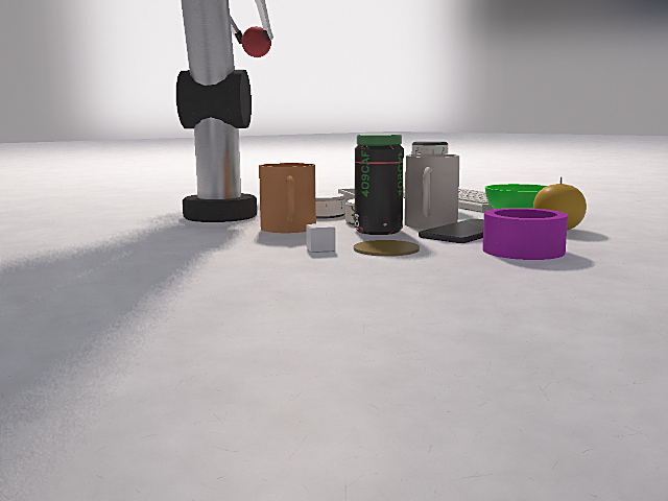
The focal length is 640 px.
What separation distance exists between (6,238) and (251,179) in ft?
2.999

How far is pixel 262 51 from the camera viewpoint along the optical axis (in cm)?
141.7

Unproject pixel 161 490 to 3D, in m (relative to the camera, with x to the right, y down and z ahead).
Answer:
(-0.080, 0.111, 0.296)

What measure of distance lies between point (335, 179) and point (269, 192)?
836 mm

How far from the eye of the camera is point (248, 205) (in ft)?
3.521

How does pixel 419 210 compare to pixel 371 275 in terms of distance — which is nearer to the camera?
pixel 371 275

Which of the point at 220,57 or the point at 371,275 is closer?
the point at 371,275

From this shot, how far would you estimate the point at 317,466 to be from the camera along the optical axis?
0.315 metres

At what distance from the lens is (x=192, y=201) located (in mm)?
1055

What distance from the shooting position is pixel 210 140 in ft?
3.436

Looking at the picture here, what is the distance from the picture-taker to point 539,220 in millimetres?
749

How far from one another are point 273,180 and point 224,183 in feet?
0.522

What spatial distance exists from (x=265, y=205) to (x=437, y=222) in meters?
0.261

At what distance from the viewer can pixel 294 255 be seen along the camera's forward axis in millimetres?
797

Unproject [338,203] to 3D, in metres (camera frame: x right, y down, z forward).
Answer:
(0.008, -0.080, 1.083)

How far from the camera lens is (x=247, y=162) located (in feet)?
8.057

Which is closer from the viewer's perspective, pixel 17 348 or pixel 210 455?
pixel 210 455
